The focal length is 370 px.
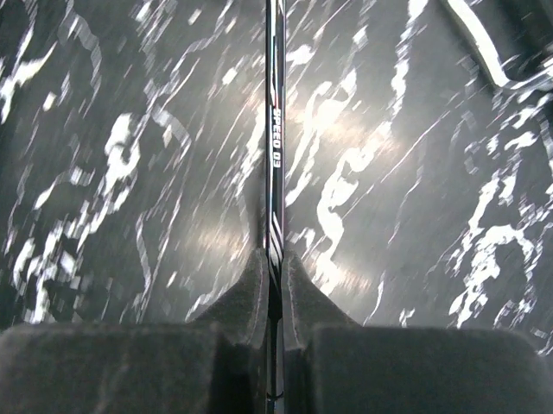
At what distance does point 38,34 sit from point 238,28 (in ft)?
0.480

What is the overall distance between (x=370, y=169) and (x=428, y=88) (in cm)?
7.6

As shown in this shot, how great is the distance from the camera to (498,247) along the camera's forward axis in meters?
0.305

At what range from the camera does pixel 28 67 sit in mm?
276

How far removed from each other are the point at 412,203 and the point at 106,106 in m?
0.249

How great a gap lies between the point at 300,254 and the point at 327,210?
42mm

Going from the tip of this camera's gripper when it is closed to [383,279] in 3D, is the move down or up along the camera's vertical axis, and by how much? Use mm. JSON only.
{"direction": "down", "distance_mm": 39}

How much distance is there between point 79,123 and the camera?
0.930ft

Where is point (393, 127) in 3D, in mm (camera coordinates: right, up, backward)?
(91, 62, -289)

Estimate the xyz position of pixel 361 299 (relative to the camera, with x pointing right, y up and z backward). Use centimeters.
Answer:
(7.1, -7.7, -30.9)

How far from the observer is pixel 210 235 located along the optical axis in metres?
0.298

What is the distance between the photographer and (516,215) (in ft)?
0.989

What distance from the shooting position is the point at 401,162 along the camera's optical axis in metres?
0.293

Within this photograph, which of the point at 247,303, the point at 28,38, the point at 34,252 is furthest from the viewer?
the point at 34,252

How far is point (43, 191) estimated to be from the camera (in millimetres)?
290

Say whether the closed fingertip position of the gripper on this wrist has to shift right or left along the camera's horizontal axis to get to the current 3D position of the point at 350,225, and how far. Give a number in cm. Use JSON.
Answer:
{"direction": "right", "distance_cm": 5.9}

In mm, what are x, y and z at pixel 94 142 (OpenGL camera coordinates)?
(-139, 49, -286)

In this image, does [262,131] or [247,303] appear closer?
[247,303]

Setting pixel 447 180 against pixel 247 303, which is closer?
pixel 247 303

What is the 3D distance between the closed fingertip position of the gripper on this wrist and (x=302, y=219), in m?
0.151

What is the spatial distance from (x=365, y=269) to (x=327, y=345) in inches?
11.20

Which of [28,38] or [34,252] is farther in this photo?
[34,252]

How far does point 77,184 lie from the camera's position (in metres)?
0.290

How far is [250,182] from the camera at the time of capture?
0.293 m

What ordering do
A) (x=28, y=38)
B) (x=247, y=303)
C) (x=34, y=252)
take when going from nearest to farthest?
(x=247, y=303) < (x=28, y=38) < (x=34, y=252)

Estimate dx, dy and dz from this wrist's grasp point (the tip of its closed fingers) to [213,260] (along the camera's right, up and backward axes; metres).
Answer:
(-0.051, -0.022, -0.152)
